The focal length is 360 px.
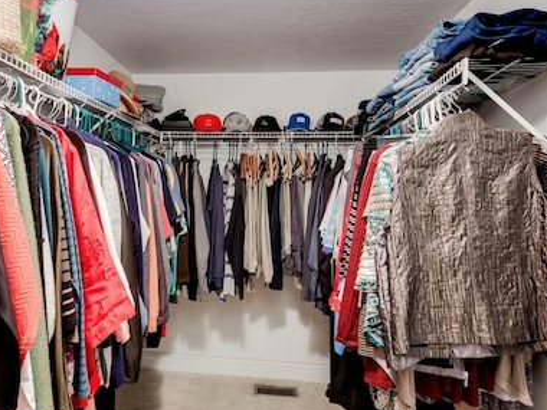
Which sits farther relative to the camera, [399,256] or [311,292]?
[311,292]

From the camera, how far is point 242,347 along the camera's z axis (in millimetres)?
2771

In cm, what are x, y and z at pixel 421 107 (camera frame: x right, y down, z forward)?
(63, -43, 166)

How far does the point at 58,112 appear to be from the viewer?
4.58ft

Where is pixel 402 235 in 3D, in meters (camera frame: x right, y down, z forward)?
(0.37, 0.09, 1.12)

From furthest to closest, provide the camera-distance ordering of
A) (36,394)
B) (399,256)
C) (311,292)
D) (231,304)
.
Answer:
(231,304) → (311,292) → (399,256) → (36,394)

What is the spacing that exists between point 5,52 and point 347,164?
4.70 ft

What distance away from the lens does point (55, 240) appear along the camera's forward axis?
88 cm

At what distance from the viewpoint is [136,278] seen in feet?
4.05

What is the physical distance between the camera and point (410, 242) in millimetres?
1138

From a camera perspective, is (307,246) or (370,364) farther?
(307,246)

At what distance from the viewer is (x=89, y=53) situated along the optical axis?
213 centimetres

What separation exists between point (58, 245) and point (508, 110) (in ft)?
4.62

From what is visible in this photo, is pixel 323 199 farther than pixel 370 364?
Yes

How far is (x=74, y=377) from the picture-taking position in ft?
3.02

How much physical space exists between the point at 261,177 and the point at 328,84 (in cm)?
92

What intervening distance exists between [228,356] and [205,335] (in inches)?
9.2

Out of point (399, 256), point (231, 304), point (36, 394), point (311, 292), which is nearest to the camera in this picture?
point (36, 394)

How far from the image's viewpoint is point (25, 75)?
46.5 inches

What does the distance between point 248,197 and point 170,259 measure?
79 centimetres

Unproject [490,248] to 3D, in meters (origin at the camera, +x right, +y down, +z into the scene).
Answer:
(0.64, 0.13, 1.17)

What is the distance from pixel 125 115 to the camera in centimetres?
193

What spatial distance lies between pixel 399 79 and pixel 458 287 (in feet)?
3.60
